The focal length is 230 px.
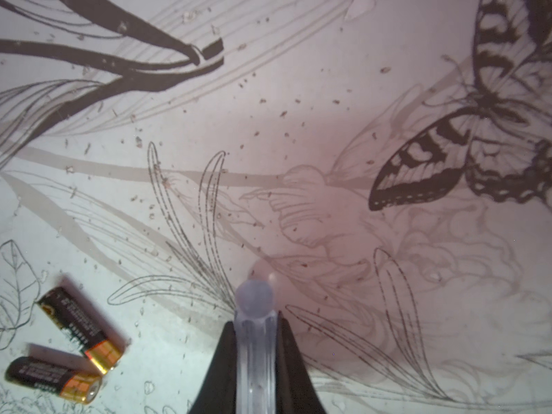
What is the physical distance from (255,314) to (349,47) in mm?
101

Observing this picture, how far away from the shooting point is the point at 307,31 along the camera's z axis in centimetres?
8.6

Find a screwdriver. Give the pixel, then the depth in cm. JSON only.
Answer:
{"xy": [255, 297], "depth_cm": 9.6}

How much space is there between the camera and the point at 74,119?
9.3 centimetres

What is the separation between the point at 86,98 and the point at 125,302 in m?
0.09

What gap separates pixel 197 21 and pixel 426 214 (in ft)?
0.36

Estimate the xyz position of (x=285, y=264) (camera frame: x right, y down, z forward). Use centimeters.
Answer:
(0.3, 2.2, 9.7)

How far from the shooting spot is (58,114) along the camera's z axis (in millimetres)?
93

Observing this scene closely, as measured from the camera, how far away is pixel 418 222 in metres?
0.09

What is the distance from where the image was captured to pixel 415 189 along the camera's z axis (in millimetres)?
91

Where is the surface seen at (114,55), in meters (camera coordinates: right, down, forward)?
(-0.067, -0.059, 0.089)

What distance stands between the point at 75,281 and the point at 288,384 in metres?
0.11

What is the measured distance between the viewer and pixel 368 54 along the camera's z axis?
0.283 ft

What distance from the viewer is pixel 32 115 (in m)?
0.09

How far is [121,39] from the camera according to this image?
89 millimetres
